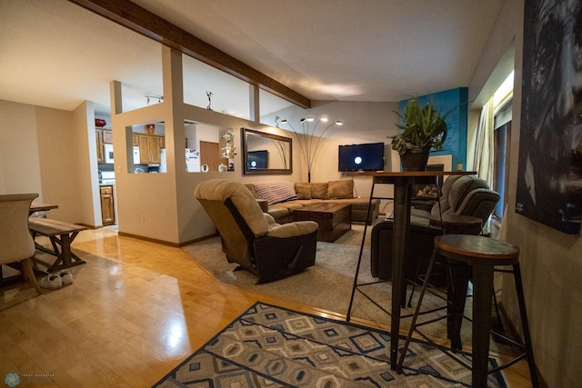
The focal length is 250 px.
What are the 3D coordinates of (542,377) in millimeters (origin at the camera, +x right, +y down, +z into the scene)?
(1180, 862, 1160)

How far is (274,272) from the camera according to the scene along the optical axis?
233cm

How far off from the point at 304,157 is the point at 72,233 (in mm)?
4951

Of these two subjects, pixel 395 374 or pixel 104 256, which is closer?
pixel 395 374

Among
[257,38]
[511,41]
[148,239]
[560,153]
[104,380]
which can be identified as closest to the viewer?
[560,153]

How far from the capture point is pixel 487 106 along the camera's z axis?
136 inches

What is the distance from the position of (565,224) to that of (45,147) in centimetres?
683

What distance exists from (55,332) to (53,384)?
574mm

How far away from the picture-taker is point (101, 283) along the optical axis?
241cm

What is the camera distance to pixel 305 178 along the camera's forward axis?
6738 millimetres

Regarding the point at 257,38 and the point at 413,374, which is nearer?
the point at 413,374

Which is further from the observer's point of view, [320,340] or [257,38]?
[257,38]

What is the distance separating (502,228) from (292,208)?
111 inches

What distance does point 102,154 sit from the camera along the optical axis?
5.16 meters

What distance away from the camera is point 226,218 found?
2.20m

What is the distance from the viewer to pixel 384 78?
4.05 m

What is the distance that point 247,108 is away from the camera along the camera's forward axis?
6285 millimetres

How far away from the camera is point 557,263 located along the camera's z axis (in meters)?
1.07

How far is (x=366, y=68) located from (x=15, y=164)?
608cm

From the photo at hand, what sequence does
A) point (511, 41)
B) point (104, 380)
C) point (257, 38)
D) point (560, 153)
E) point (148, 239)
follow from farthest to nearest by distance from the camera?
point (148, 239)
point (257, 38)
point (511, 41)
point (104, 380)
point (560, 153)

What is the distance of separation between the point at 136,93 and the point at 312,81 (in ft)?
10.7

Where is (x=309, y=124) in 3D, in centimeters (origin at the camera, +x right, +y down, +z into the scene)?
(49, -182, 643)

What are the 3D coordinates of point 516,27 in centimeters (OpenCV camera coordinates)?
(156, -115, 171)
